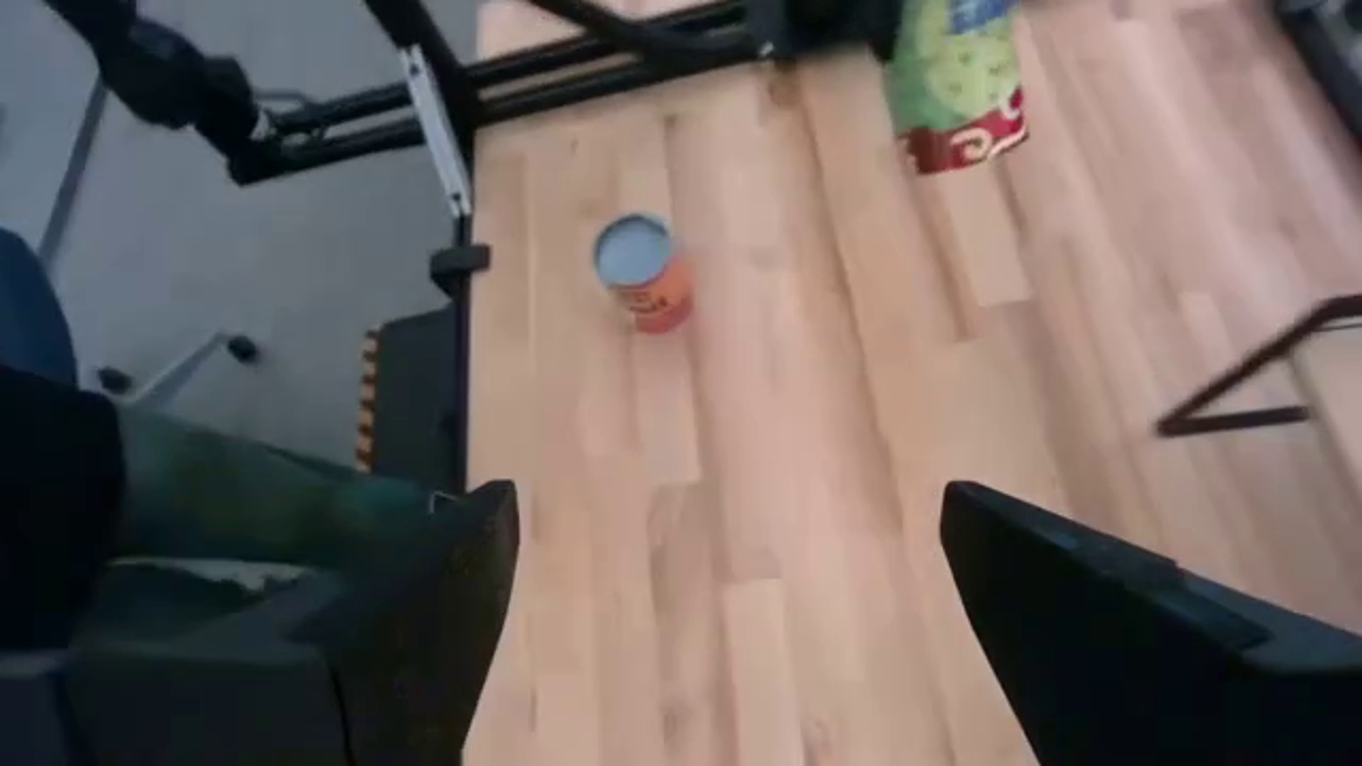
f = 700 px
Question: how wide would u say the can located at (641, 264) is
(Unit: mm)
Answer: I'd say 56 millimeters.

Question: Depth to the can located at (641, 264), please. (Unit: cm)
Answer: Estimated at 52.1 centimeters.

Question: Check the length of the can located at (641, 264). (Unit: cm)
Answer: My estimate is 9.8 centimeters.

